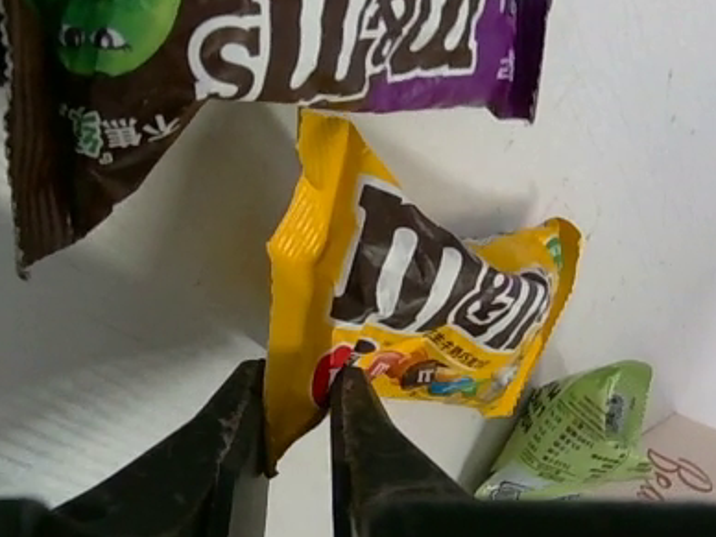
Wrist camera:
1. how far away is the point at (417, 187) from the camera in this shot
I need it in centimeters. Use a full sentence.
The point at (417, 187) lies at roughly 18.1 cm from the camera.
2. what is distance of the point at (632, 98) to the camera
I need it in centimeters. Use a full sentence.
In camera coordinates, the point at (632, 98) has a depth of 23.8 cm.
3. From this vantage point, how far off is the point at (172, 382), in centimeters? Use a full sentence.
The z-distance from the camera to the point at (172, 382) is 14.9 cm.
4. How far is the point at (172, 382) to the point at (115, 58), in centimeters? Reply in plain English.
Straight-line distance, the point at (172, 382) to the point at (115, 58): 8.4 cm.
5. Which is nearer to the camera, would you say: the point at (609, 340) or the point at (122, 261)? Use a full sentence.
In this photo, of the point at (609, 340) and the point at (122, 261), the one closer to the camera is the point at (122, 261).
